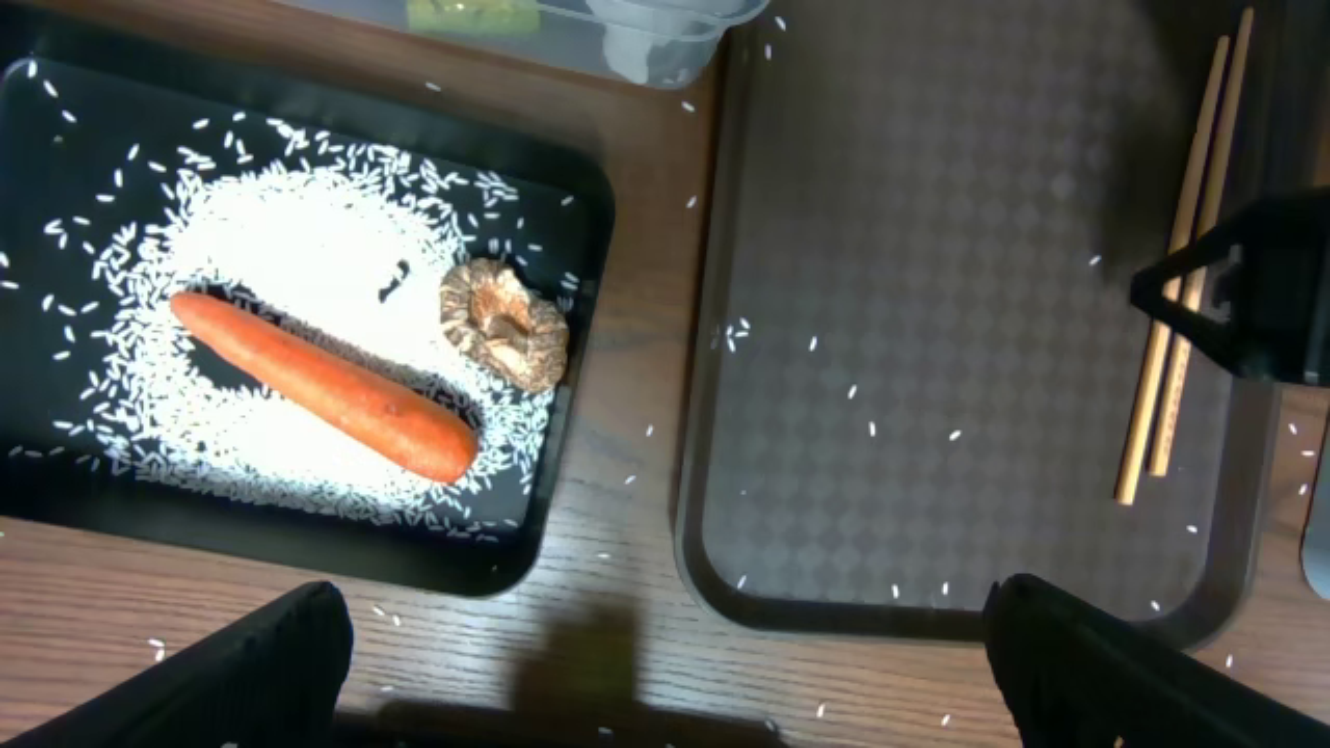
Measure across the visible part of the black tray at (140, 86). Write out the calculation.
Actual size ≈ 20.0 cm
Edge pixels: (219, 551), (312, 84)
Size in the image = √((312 − 219)² + (551 − 84)²) = 476 px
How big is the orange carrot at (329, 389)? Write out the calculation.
Actual size ≈ 13.6 cm
Edge pixels: (176, 313), (470, 460)
Size in the image = √((470 − 176)² + (460 − 313)²) = 329 px
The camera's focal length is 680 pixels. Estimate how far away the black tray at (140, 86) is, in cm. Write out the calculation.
Distance from the camera = focal length × actual size / size in the image = 680 × 20.0 / 476 = 28.6 cm
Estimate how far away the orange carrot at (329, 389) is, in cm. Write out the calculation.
Distance from the camera = focal length × actual size / size in the image = 680 × 13.6 / 329 = 28.1 cm
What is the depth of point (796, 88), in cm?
31.4
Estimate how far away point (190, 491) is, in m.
0.291
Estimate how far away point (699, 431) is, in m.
0.315
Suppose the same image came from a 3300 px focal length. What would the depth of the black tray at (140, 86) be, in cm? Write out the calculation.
Distance from the camera = focal length × actual size / size in the image = 3300 × 20.0 / 476 = 138.7 cm
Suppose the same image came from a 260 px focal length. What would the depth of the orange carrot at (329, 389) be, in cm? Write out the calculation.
Distance from the camera = focal length × actual size / size in the image = 260 × 13.6 / 329 = 10.7 cm
